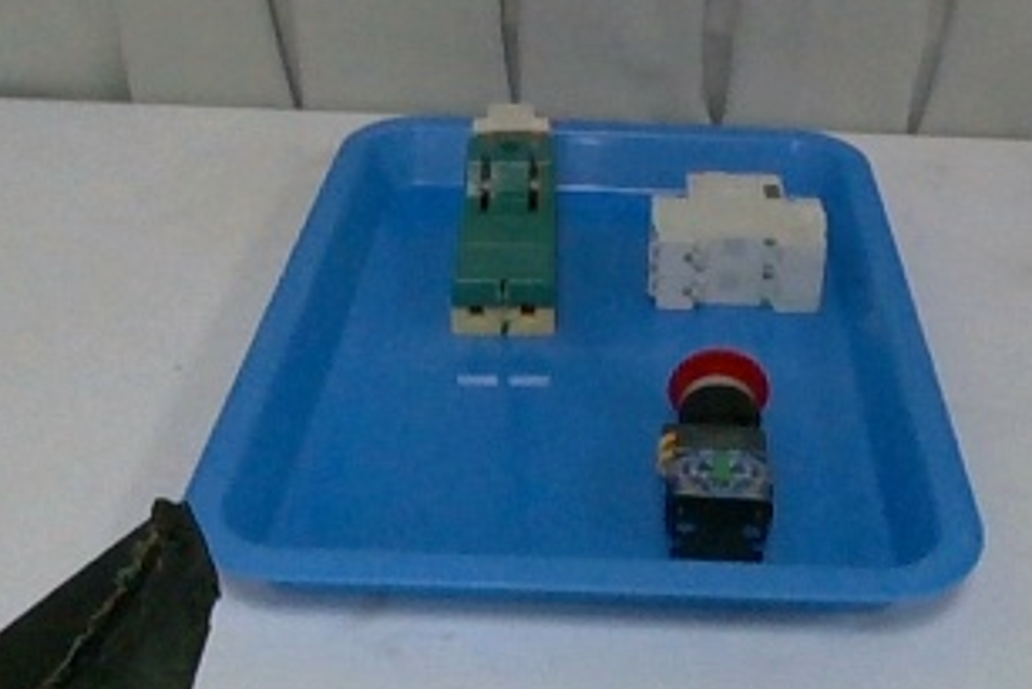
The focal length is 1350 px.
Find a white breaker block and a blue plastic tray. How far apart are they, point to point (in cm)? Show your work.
White breaker block: pixel (734, 240), depth ≈ 59.0 cm
Blue plastic tray: pixel (391, 452), depth ≈ 51.7 cm
Gap in the image plane ≈ 16.1 cm
Depth gap = 59.0 - 51.7 = 7.3 cm
Distance = sqrt(gap in the image plane^2 + depth gap^2) = sqrt(16.1^2 + 7.3^2) = 17.7 cm
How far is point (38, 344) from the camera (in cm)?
57.5
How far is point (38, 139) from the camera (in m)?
0.738
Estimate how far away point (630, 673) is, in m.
0.428
